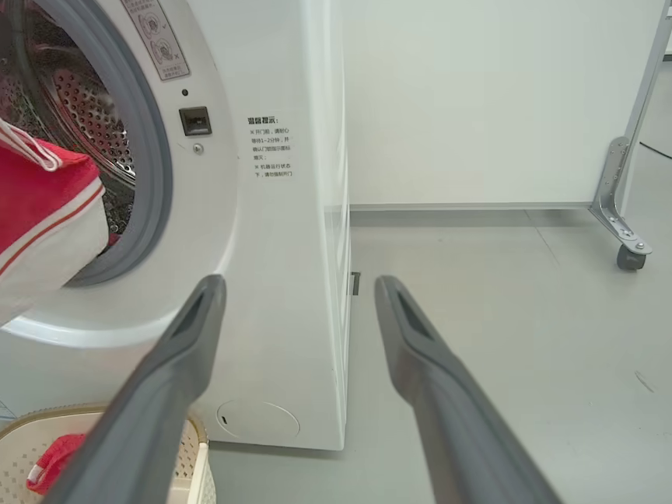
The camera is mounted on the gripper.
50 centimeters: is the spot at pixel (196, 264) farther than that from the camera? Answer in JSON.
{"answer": false}

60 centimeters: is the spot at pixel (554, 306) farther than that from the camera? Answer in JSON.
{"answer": true}

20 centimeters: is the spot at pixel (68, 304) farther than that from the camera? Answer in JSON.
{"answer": true}

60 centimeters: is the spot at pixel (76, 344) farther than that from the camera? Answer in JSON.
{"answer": false}

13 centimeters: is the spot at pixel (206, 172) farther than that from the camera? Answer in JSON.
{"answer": true}

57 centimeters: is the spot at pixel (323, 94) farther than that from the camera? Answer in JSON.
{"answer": false}

